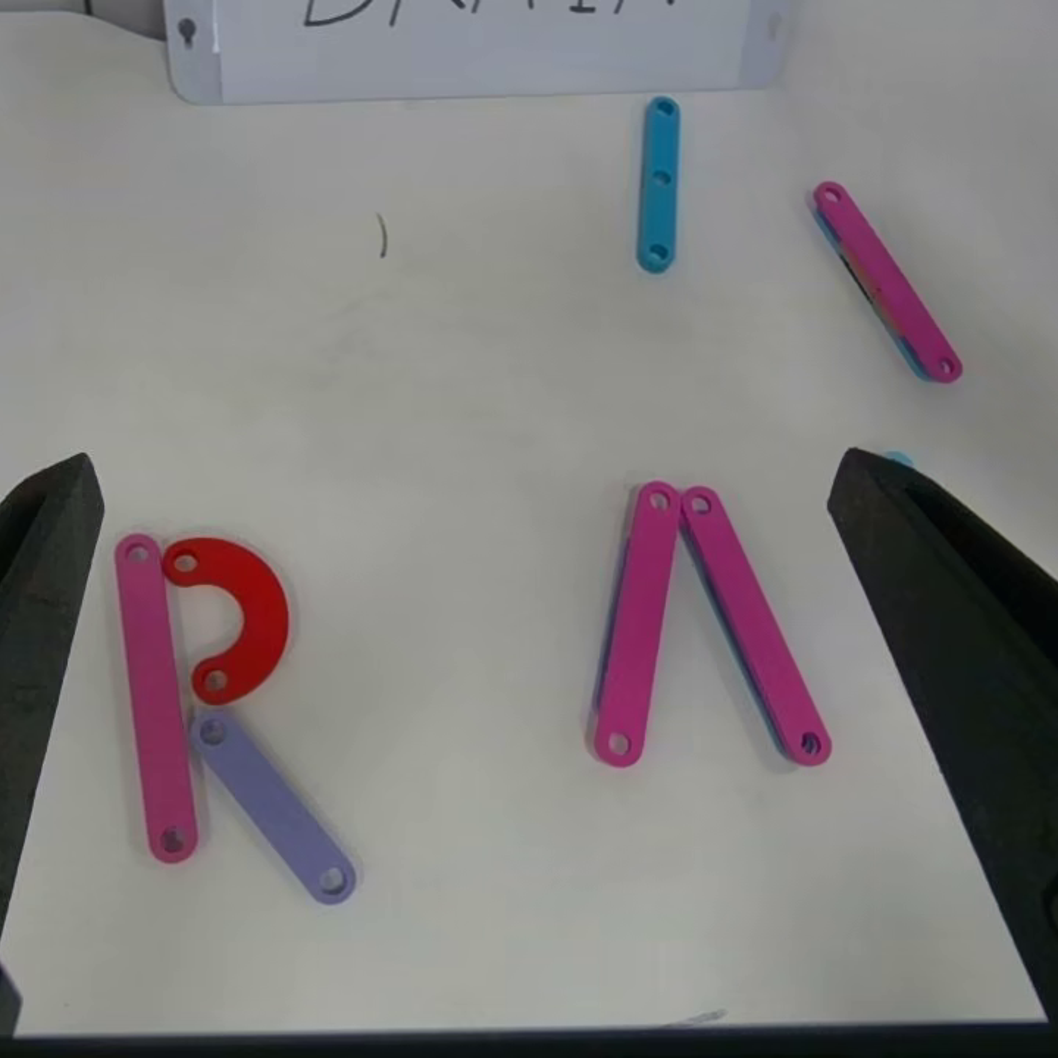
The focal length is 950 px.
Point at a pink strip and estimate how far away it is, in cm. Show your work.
Position in the image: (747, 614)
Opposite edges: (691, 490), (815, 764)
Size in pixels = √((815 - 691)² + (764 - 490)²) = 301 px
Real size ≈ 13.0 cm
Distance = focal length × real size / size in pixels = 950 × 13.0 / 301 = 41.0 cm
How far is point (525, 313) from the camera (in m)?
0.48
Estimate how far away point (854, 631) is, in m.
0.43
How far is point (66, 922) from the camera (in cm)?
33.7
